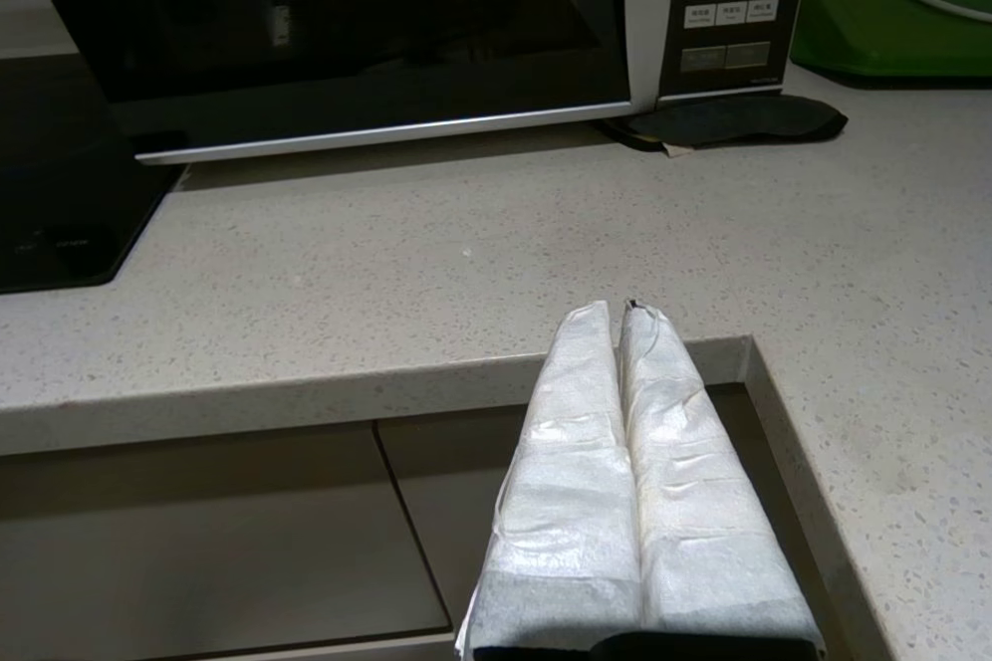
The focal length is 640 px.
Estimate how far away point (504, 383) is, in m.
0.328
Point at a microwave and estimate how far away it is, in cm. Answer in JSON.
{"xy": [357, 71], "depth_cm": 41.5}
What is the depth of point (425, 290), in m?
0.371
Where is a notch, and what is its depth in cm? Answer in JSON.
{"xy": [756, 359], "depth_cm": 31.9}
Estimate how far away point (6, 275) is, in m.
0.412
